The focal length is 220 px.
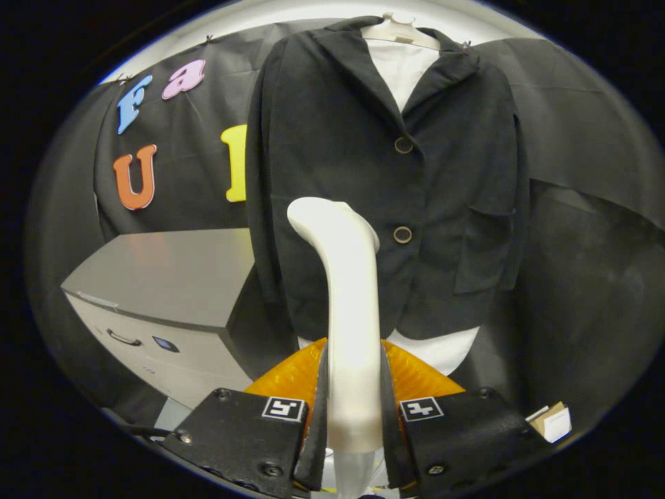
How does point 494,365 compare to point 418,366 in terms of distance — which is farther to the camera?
point 494,365

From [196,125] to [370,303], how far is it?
869 millimetres

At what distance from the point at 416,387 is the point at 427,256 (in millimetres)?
224

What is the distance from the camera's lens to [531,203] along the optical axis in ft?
1.36

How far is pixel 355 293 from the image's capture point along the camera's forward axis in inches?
4.82

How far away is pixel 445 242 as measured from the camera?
0.27 metres

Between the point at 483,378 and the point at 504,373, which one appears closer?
the point at 504,373

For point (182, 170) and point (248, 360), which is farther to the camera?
point (182, 170)

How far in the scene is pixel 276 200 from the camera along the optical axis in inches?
9.77

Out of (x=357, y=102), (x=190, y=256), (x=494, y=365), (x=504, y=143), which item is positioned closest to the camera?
(x=357, y=102)

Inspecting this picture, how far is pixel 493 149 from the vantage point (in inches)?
8.71

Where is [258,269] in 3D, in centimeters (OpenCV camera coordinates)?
(-11.1, 3.4, 31.9)

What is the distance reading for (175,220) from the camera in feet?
2.32

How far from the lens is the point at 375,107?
0.624ft

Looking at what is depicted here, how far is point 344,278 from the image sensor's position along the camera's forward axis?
128 millimetres

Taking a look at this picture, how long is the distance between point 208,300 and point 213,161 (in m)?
0.63

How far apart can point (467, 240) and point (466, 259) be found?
3.2 cm

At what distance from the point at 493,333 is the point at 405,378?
814mm

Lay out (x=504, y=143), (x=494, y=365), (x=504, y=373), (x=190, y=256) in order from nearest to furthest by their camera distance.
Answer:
(x=504, y=143) → (x=190, y=256) → (x=504, y=373) → (x=494, y=365)

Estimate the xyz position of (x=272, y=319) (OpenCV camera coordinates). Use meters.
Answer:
(-0.110, 0.141, 0.373)

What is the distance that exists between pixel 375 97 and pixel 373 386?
27.9 cm

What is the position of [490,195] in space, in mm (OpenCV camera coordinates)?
(219, -91, 246)

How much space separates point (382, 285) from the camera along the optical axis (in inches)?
10.99
